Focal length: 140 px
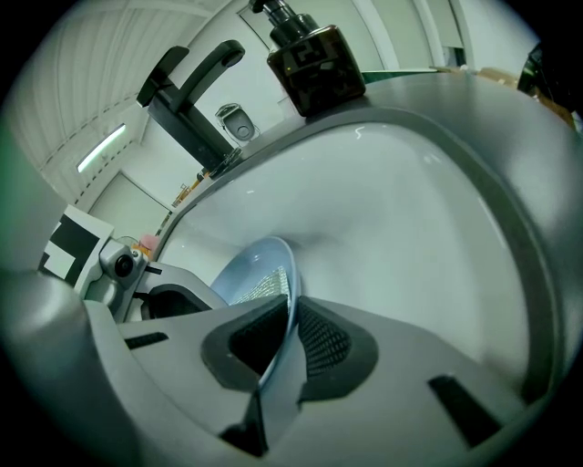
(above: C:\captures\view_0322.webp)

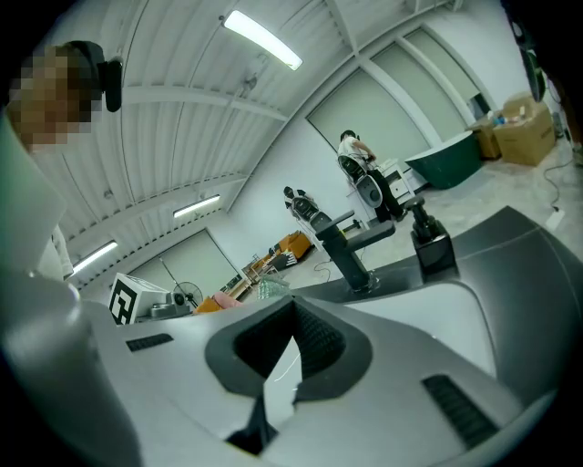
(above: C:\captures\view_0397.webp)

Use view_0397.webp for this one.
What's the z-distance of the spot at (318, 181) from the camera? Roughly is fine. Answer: 286 cm.
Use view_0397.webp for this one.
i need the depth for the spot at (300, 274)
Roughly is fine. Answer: 255 cm.
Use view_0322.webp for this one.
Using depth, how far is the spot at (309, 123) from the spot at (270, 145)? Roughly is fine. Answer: 4 cm.
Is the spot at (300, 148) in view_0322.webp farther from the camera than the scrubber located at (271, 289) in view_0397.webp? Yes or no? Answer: No.
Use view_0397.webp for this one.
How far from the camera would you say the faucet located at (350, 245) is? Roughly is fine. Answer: 27 cm.
